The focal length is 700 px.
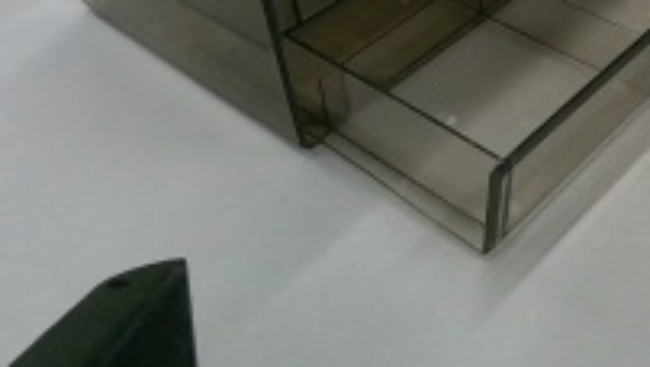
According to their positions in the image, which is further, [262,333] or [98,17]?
[98,17]

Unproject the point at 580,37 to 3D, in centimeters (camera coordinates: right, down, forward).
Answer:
(8.6, -4.9, 23.2)

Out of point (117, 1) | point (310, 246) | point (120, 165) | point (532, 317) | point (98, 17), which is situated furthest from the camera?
point (98, 17)

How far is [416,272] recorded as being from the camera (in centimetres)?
17.8

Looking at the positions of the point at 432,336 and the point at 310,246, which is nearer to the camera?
the point at 432,336

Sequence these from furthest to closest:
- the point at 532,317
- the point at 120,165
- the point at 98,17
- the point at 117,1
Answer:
the point at 98,17, the point at 117,1, the point at 120,165, the point at 532,317

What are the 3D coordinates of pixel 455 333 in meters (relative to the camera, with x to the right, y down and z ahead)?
(0.031, 0.036, 0.163)

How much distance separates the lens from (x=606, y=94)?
0.580ft

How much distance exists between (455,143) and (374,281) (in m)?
0.041

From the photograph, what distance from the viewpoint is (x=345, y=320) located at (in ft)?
0.562

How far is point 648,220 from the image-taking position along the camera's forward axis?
0.177 m

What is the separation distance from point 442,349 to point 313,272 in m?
0.041

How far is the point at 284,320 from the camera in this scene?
6.86 inches

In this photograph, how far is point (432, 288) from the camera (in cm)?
17.3

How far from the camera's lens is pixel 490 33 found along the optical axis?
24.0 cm

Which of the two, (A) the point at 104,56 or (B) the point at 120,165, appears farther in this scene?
(A) the point at 104,56

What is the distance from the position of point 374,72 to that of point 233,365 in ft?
0.338

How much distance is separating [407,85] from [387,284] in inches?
3.03

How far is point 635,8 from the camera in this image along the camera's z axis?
0.238 m

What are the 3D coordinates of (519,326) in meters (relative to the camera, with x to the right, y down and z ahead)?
(0.047, 0.034, 0.162)

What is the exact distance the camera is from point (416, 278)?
0.176 metres

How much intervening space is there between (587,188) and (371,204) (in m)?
0.060
